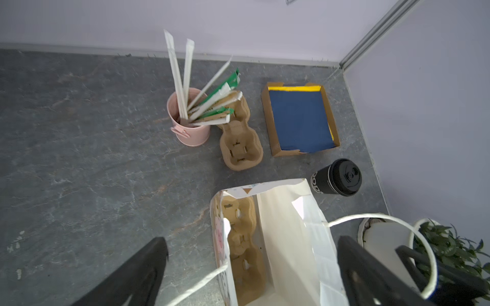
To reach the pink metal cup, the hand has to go left.
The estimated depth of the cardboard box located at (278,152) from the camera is 48.2 cm.
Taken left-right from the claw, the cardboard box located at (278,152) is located 9.0 cm to the right.
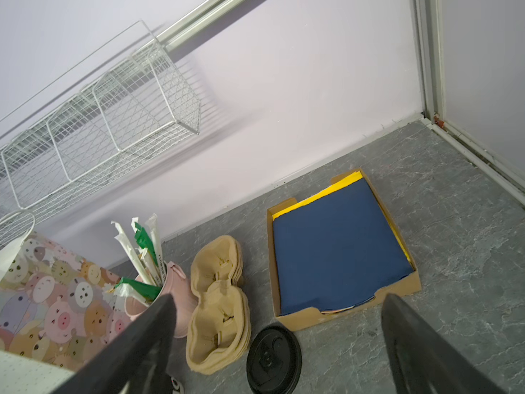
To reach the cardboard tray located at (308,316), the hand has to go right.
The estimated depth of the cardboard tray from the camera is 35.3 cm.
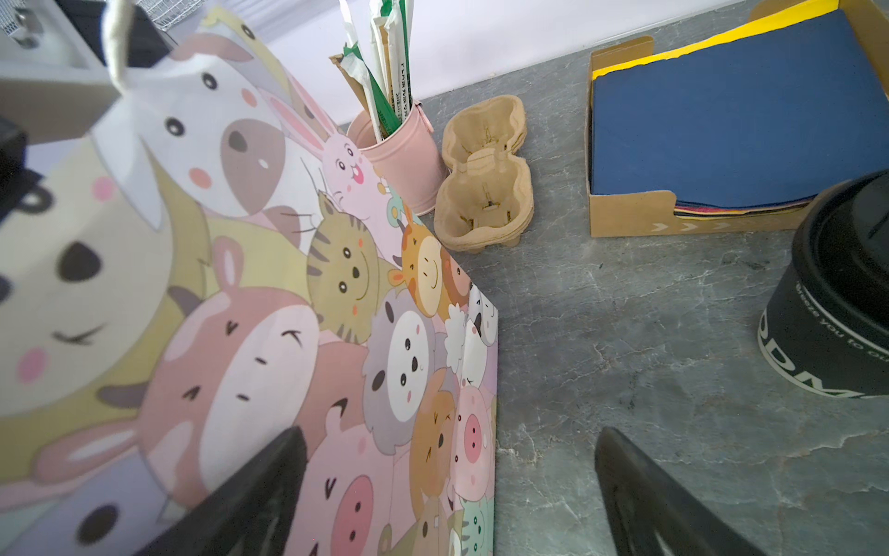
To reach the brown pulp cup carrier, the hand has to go right.
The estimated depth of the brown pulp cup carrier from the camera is 36.2 cm.
